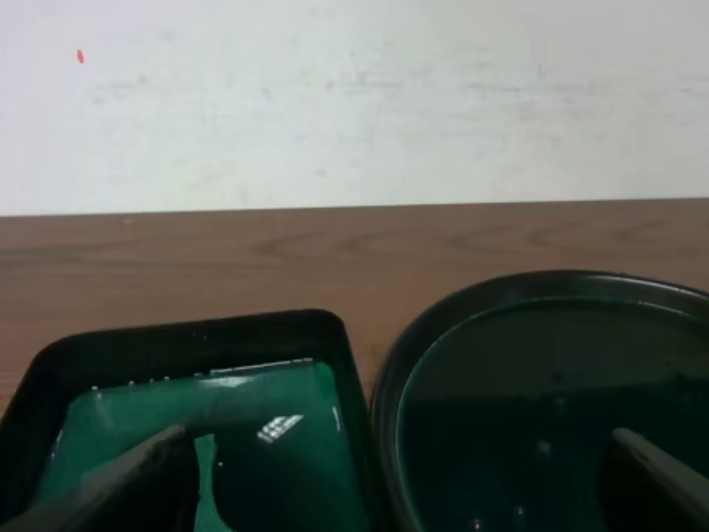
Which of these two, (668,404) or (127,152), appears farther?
(127,152)

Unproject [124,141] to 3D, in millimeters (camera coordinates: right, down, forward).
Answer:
(-239, -129, 555)

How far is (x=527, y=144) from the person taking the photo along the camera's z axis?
1.970 feet

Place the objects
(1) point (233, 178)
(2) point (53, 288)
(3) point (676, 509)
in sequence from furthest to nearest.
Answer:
(1) point (233, 178) → (2) point (53, 288) → (3) point (676, 509)

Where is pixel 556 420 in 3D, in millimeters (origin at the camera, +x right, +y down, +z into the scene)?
(130, 99, 320)

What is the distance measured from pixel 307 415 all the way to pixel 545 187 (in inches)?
17.65

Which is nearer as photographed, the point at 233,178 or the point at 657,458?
the point at 657,458

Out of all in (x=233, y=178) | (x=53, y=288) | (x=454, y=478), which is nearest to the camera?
(x=454, y=478)

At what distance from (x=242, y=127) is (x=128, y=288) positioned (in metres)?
0.209

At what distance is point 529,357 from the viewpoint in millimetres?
374

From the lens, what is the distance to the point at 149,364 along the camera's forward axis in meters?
0.352

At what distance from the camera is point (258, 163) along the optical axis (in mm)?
580

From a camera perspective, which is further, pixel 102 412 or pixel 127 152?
pixel 127 152

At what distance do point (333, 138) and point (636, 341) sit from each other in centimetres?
36.7

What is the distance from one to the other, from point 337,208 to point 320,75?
15.0 cm

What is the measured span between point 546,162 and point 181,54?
42.4cm

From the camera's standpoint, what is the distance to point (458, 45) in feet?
1.760

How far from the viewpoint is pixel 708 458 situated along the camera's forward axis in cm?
29.2

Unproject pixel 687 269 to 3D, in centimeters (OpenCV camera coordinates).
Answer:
(34.1, 0.4, 49.8)

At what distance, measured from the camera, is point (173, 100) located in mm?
539

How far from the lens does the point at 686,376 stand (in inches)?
13.97

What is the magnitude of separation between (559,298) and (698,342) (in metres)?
0.113

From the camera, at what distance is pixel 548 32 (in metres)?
0.540
